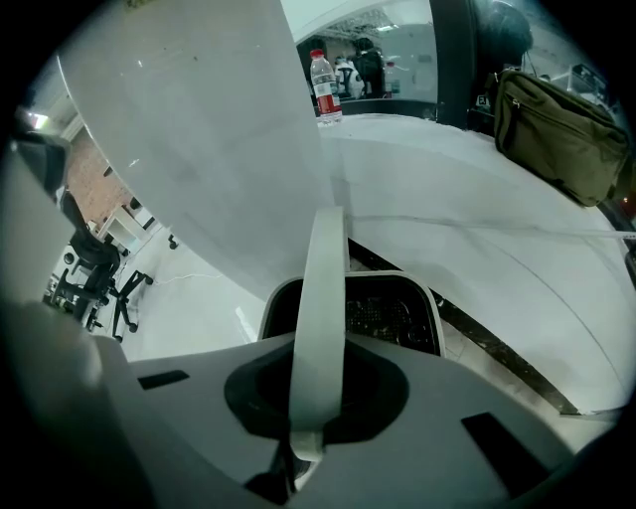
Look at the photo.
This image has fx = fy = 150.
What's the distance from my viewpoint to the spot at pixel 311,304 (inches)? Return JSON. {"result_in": 3.6}
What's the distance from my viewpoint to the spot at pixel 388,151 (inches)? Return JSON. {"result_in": 7.9}
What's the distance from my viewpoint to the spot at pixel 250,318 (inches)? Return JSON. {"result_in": 17.6}
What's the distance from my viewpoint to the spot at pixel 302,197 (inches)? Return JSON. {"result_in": 10.5}
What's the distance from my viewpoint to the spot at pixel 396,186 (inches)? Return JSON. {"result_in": 9.2}
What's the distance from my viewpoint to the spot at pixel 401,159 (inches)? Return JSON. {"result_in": 7.6}
